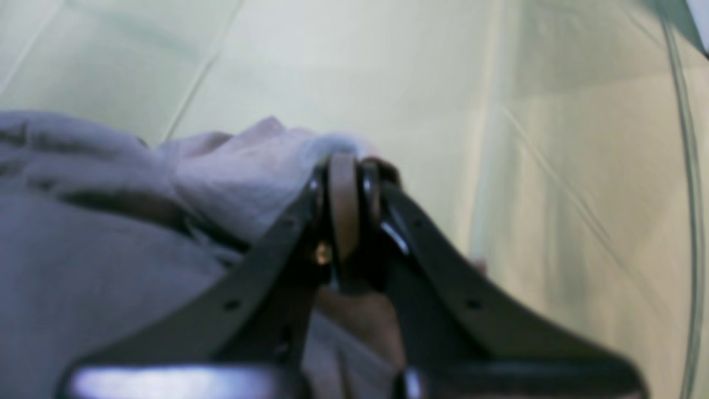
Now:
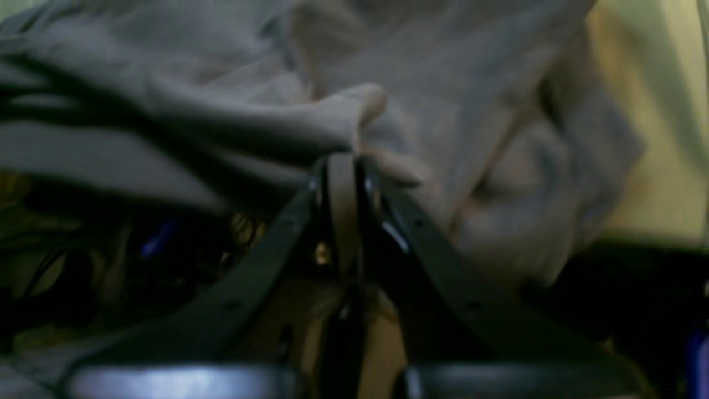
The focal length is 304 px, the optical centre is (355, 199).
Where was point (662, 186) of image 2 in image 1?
out of view
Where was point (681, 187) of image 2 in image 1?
out of view
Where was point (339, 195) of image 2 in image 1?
moved
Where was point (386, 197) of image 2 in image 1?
on the gripper
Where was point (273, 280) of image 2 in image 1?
on the gripper
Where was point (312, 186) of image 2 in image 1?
on the gripper
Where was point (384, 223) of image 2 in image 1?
on the gripper
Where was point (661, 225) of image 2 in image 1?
out of view
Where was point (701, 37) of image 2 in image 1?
out of view
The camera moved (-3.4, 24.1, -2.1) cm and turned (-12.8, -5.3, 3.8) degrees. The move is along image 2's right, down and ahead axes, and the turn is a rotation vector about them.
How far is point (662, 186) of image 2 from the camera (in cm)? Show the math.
Match in image 1: out of view, so can't triangulate
Estimated depth ≈ 16.4 cm
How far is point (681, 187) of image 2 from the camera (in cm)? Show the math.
Match in image 1: out of view, so can't triangulate
Estimated depth ≈ 16.3 cm
